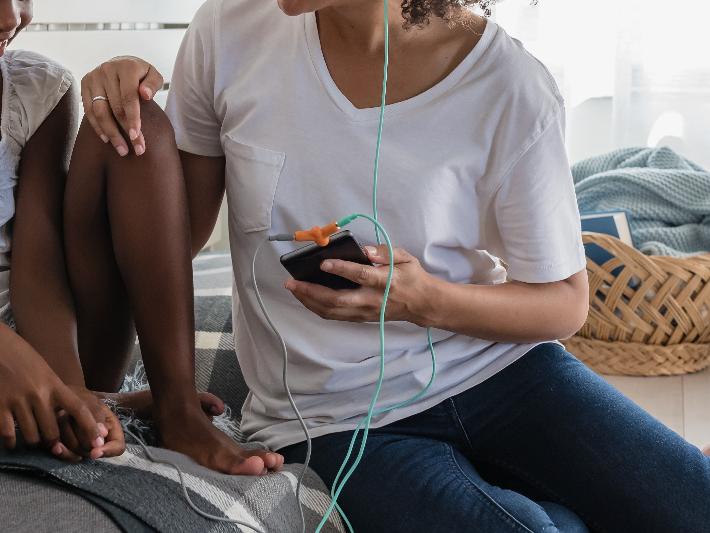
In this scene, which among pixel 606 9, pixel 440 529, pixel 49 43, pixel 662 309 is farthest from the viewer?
pixel 606 9

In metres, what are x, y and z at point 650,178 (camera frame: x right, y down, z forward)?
(0.63, -0.19, 2.50)

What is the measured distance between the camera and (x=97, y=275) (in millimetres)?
1339

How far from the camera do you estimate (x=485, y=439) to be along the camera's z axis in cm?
131

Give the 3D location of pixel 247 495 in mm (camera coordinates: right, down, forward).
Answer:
(-110, 231, 1175)

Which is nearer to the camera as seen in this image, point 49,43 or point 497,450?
point 497,450

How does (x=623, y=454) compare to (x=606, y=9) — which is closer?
(x=623, y=454)

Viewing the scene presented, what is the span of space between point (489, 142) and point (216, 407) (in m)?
0.44

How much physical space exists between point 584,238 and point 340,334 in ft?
3.62

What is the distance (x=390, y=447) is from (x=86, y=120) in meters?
0.49

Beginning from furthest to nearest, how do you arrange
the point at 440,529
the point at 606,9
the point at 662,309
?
the point at 606,9 → the point at 662,309 → the point at 440,529

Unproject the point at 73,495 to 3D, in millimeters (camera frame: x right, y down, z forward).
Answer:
(-270, 219, 1099)

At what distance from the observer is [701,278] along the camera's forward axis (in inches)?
88.5

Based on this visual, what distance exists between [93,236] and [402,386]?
39 cm

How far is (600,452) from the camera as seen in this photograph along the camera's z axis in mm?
1269

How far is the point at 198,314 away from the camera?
1.80 m

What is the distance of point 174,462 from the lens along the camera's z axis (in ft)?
3.91

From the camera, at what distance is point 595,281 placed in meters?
2.27

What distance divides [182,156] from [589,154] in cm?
176

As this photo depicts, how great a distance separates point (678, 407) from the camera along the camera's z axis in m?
2.12

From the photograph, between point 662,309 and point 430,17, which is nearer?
point 430,17

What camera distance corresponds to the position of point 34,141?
1387 mm

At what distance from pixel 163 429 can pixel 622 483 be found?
1.63 ft
